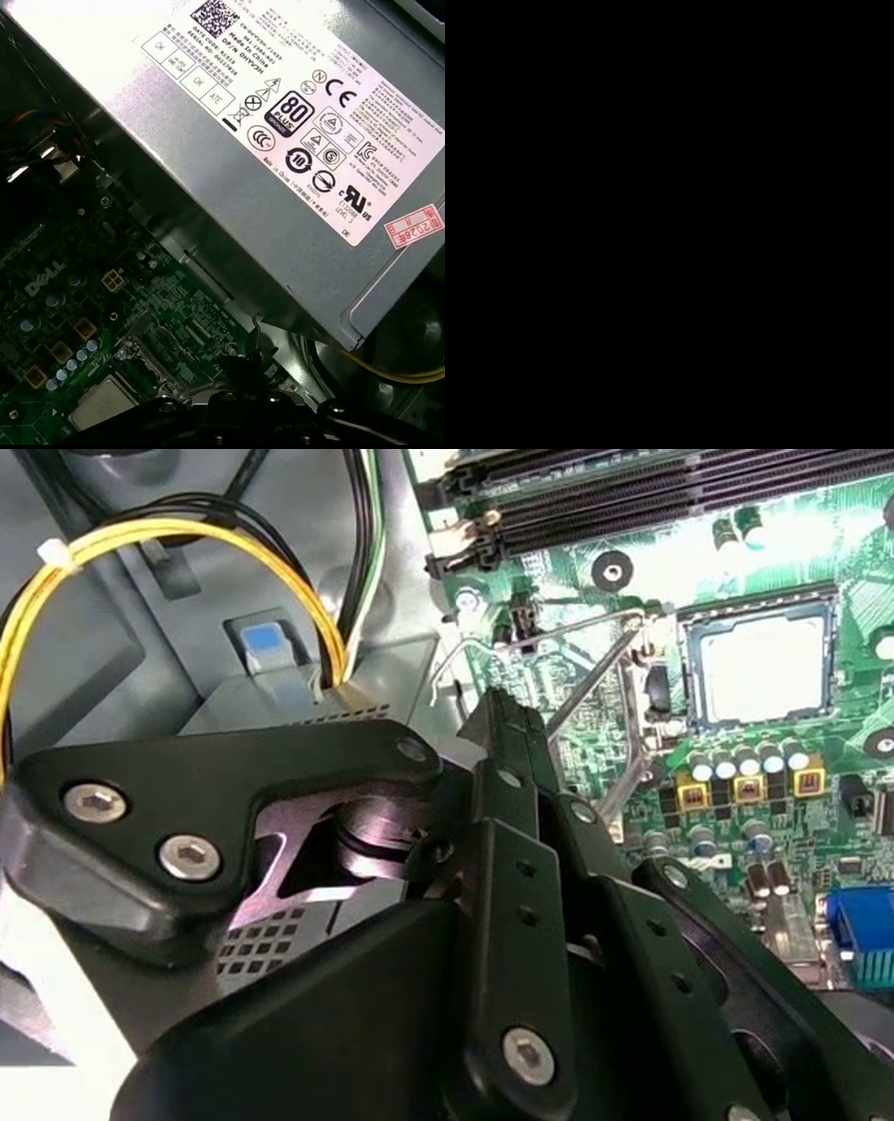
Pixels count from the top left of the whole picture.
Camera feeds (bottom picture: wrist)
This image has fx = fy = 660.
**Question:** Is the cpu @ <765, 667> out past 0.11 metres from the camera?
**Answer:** yep

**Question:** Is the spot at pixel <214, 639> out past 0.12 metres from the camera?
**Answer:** yep

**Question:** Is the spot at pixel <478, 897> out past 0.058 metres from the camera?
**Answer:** yep

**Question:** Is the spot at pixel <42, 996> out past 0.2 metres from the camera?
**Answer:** nope

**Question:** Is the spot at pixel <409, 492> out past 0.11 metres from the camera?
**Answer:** yep

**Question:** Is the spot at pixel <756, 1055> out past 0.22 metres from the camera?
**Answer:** nope

